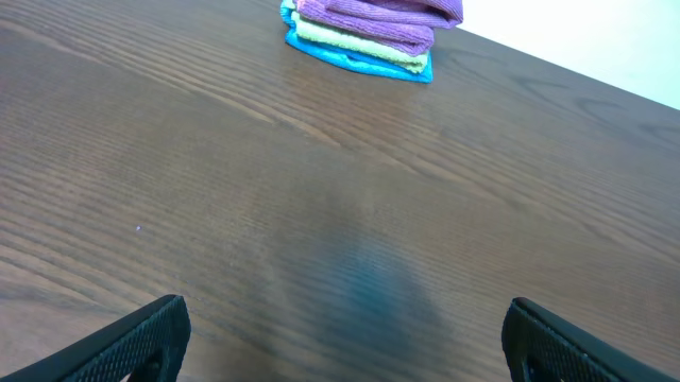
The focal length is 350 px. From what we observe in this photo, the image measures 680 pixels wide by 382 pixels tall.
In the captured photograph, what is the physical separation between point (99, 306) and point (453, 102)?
0.37 m

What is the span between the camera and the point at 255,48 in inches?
14.41

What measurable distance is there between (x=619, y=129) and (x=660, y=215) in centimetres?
15.2

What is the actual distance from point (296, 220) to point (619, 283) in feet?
0.90

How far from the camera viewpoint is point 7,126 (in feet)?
0.78

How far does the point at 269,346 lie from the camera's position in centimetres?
19.2

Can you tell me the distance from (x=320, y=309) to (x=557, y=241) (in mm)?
221

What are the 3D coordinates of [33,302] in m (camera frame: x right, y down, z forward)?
(-0.160, 0.058, 0.177)

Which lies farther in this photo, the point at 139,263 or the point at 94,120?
the point at 94,120

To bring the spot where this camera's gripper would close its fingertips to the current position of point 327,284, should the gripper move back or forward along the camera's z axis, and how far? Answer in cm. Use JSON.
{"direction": "forward", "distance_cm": 12.8}

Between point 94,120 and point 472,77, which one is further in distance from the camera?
point 472,77

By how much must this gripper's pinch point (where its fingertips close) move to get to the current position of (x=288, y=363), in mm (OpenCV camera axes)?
(-29, 61, 94)

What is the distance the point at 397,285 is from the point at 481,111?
258 millimetres

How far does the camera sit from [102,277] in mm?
193

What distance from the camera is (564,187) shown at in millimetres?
350

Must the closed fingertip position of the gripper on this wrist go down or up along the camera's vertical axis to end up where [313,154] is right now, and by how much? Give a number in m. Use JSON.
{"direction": "up", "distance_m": 0.065}

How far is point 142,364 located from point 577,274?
315 mm

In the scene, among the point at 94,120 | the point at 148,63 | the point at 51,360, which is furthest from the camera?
the point at 148,63

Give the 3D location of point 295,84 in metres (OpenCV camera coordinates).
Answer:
(-0.047, -0.107, 0.346)

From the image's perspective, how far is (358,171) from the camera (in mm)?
293

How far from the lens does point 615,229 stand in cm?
32.8

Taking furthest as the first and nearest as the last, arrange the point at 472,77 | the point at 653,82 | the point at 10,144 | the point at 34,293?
1. the point at 653,82
2. the point at 472,77
3. the point at 10,144
4. the point at 34,293

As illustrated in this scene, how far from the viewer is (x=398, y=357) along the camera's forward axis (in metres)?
0.21

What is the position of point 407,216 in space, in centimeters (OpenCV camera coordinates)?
(5.2, 2.0, 27.5)

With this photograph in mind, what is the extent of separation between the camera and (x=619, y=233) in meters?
0.33

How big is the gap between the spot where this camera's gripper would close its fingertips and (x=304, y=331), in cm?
11.9

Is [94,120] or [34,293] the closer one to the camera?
[34,293]
